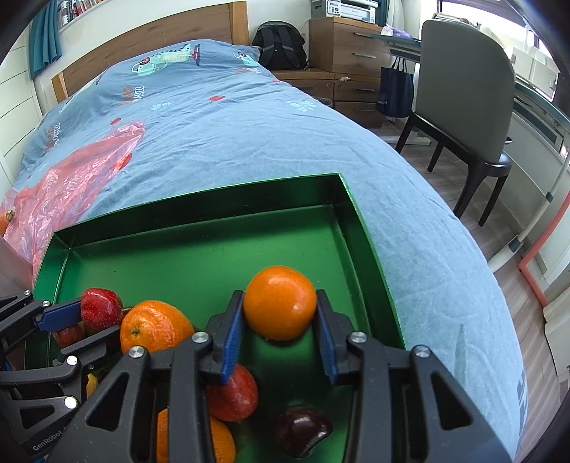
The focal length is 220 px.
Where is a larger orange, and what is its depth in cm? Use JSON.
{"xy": [280, 299], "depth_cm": 9.9}
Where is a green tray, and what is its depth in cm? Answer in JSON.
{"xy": [185, 251], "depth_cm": 15.8}
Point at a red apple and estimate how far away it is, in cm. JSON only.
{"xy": [102, 306], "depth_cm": 10.3}
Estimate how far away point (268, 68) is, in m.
1.09
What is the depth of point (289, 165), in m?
0.22
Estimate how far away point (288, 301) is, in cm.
9.8
